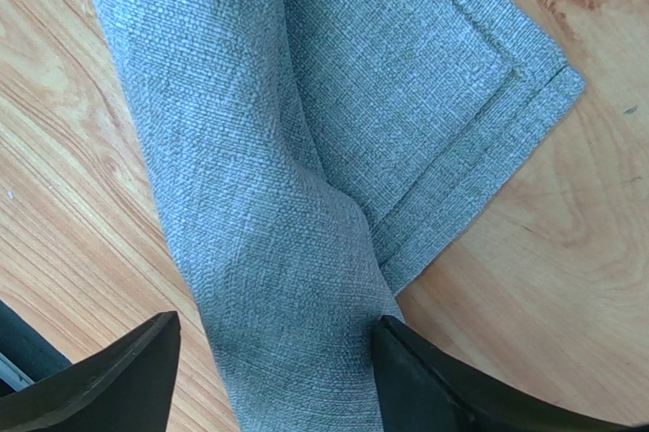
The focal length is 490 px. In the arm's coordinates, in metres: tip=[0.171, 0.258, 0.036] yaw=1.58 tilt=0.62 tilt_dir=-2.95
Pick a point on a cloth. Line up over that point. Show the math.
Cloth: pixel (342, 117)
Where the gripper would land: (272, 325)
Error right in the image ≈ 0.021 m
Error up in the image ≈ 0.062 m
Image right, in the arm's axes = (cos(yaw), sin(yaw)) = (cos(1.58), sin(1.58)) = (-0.009, 1.000)
Image up, in the arm's axes = (-sin(yaw), cos(yaw)) = (-1.000, -0.009)
Move = error right × image right + error up × image up = 0.021 × (-0.009, 1.000) + 0.062 × (-1.000, -0.009) = (-0.062, 0.020) m
Goal = tip + move = (0.171, 0.258) + (-0.062, 0.020) = (0.109, 0.278) m
Length of the move = √((-0.062)² + 0.020²) = 0.065 m
Lined up already (within 0.02 m)? 0.065 ≥ 0.02, so no
